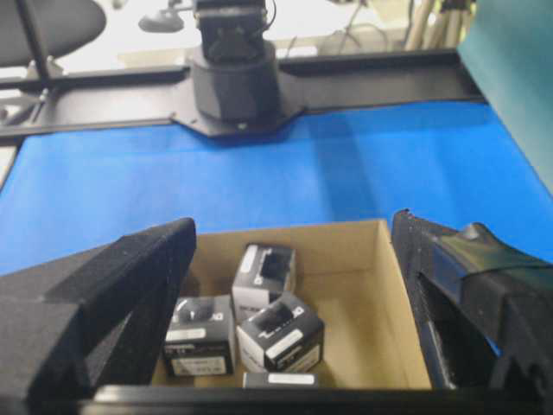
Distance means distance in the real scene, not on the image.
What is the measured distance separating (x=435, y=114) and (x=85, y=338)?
0.79 m

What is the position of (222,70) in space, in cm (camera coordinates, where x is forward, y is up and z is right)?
(74.7, 19.3, -6.8)

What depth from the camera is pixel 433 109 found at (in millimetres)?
832

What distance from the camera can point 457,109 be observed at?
831mm

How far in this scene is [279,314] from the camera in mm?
477

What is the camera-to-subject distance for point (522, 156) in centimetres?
73.8

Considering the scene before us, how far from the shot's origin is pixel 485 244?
117 millimetres

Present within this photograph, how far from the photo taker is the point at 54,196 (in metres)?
0.69

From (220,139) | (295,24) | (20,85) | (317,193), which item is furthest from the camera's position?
(295,24)

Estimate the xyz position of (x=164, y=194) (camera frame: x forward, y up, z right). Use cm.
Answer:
(69.0, 2.6, -13.4)

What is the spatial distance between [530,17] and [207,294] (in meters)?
0.57

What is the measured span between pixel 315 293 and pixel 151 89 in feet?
1.62

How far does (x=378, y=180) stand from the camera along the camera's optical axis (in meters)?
0.70

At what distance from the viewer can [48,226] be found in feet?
2.12

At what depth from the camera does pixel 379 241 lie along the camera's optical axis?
543mm

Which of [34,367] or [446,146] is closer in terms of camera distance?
[34,367]

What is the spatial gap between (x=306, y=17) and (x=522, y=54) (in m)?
0.55

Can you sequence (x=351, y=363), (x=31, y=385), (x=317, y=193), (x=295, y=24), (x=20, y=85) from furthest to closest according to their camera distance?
(x=295, y=24) > (x=20, y=85) > (x=317, y=193) > (x=351, y=363) > (x=31, y=385)

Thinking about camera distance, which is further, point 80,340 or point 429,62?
point 429,62

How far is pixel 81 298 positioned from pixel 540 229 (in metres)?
0.63

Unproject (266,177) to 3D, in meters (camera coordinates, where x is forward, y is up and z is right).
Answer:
(0.711, 0.048, -0.009)

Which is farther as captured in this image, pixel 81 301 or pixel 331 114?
pixel 331 114

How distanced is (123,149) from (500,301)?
72.2cm
